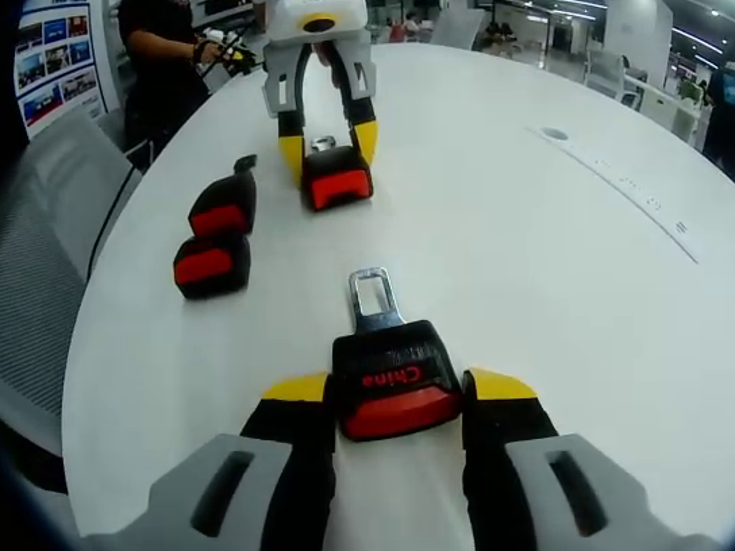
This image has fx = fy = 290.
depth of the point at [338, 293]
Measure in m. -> 0.169 m
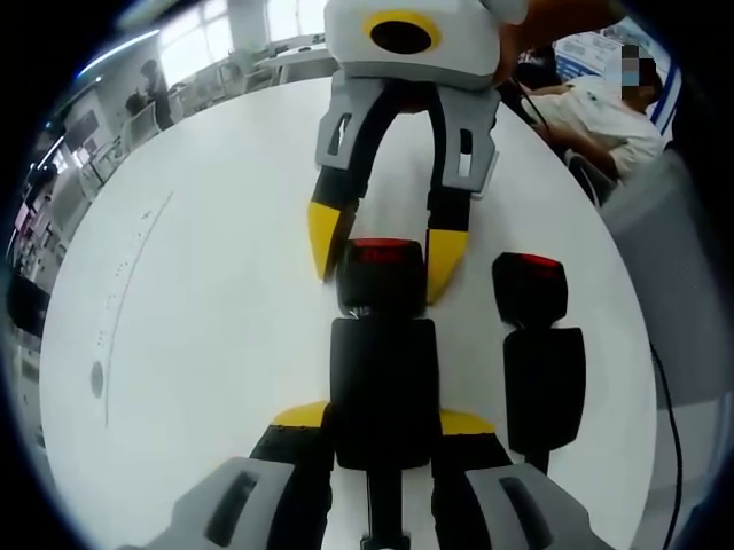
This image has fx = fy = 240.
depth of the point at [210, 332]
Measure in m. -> 0.135 m
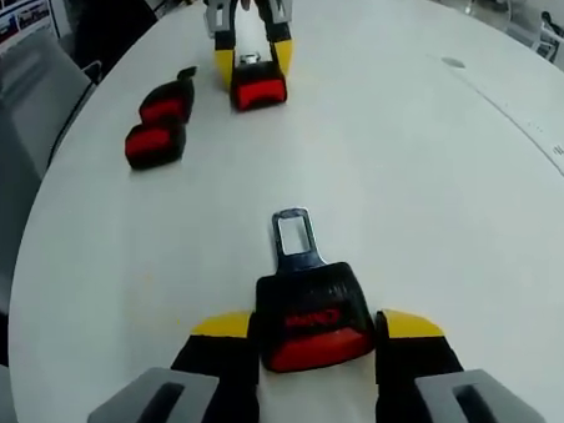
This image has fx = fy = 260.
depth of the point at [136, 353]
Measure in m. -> 0.121 m
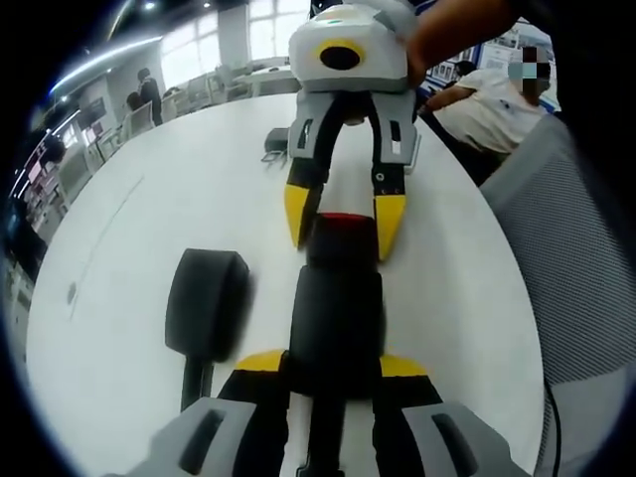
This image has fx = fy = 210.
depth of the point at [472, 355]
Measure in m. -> 0.117 m
